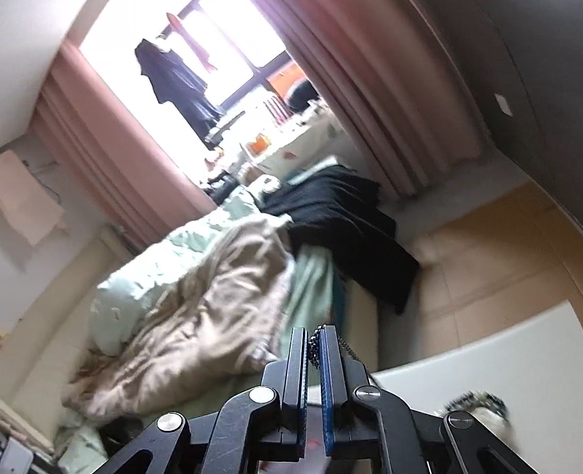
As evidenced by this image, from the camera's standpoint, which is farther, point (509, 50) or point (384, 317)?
point (384, 317)

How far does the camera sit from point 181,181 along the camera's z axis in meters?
1.887

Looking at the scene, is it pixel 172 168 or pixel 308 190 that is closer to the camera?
pixel 308 190

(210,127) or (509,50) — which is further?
(210,127)

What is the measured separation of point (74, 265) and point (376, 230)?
2262 mm

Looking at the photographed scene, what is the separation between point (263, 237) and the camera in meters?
0.894

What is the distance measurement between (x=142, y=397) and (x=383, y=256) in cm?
93.2

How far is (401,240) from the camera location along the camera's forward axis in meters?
1.369

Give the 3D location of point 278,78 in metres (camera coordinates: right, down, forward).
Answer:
(-0.124, -1.310, 2.225)

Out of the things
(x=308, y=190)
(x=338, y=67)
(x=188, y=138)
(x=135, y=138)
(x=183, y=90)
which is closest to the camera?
(x=308, y=190)

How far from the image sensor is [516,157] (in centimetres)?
107.9

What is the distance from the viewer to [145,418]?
70.0 centimetres

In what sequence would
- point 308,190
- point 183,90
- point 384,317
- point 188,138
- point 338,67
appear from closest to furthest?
point 384,317 < point 308,190 < point 338,67 < point 183,90 < point 188,138

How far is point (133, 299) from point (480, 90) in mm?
1866

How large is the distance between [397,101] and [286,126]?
97.4cm

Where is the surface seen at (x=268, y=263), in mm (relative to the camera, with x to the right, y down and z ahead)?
(-64, 72, 817)

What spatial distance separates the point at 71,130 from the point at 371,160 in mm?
2175

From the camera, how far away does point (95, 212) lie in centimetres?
228.6

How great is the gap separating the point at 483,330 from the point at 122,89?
8.365ft

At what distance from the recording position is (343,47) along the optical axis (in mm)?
1235

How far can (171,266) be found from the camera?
1385 mm

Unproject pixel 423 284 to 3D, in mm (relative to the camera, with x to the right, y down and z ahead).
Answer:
(504, 178, 1057)

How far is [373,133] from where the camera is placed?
140.2 centimetres
